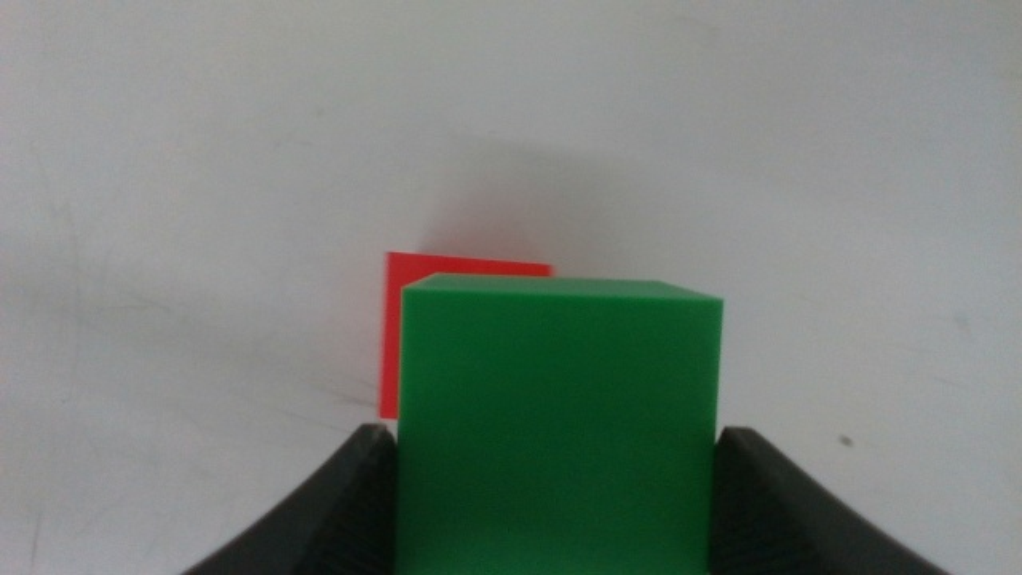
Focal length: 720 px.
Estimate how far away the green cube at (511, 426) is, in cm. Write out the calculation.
Physical span ≈ 5.0 cm
Endpoints: (400, 423), (714, 433)
Span in the image = √((714 − 400)² + (433 − 423)²) = 314 px
Distance from the camera = focal length × physical span ÷ span in the image = 720 × 5.0 ÷ 314 = 11.5 cm
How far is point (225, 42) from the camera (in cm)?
26.6
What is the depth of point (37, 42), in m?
0.27
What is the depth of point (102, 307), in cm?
27.1
